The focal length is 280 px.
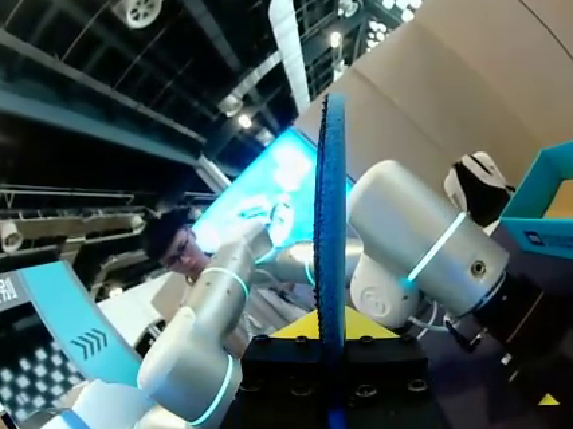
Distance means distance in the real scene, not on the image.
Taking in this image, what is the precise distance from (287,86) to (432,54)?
16.375 ft

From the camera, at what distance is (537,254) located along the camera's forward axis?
1.731ft

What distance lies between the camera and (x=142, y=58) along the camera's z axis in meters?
3.82

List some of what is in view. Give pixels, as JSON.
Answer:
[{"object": "insole", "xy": [329, 211]}]

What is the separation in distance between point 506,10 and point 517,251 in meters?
1.91

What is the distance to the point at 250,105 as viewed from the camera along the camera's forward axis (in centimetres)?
640.0

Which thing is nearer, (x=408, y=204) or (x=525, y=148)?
(x=408, y=204)

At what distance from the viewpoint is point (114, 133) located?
171.23 inches

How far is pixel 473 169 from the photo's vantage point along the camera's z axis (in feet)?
4.91

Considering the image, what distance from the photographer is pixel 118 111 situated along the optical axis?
14.351 feet

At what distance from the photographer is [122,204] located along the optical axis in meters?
5.94

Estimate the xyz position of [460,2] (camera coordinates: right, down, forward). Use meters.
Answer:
(1.250, -1.652, 1.391)

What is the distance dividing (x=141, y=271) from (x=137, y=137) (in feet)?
10.23

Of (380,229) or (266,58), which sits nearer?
(380,229)

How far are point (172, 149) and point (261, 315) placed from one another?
5.62 m

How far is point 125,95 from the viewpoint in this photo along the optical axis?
13.778ft

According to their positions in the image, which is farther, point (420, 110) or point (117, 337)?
point (117, 337)

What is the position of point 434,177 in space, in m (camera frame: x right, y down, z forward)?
(1.085, -0.273, 1.879)
